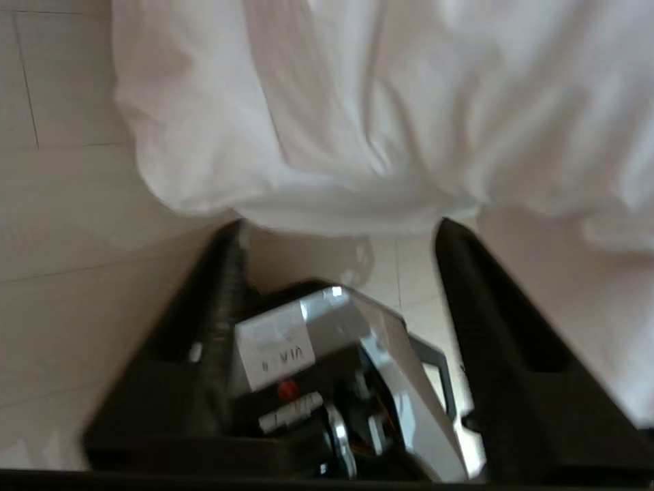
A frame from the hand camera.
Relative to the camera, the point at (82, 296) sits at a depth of 68.1 cm.
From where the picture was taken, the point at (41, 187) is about 63.5 cm away.
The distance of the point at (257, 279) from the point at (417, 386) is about 34.3 cm.
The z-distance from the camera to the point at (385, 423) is 70.0 cm.
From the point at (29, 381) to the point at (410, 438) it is 60.3 cm.
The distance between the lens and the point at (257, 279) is 83.5 cm.
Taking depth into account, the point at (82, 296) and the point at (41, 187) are 17.7 cm apart.
